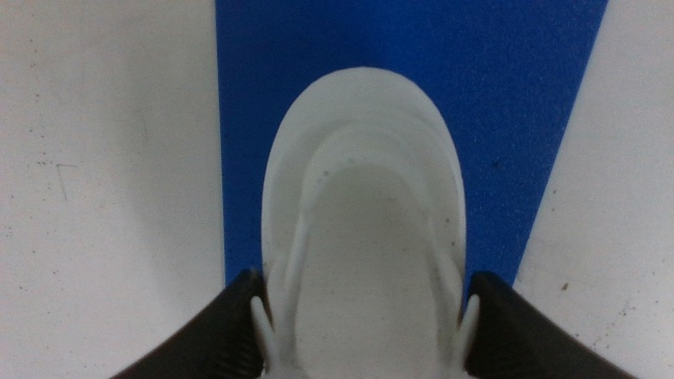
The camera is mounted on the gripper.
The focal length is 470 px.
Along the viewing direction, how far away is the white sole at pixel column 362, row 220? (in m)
0.105
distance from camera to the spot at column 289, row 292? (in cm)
11.1
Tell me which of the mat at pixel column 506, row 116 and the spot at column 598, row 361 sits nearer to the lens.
spot at column 598, row 361
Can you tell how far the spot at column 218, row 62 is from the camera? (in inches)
5.6
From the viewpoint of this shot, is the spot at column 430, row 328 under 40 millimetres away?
No
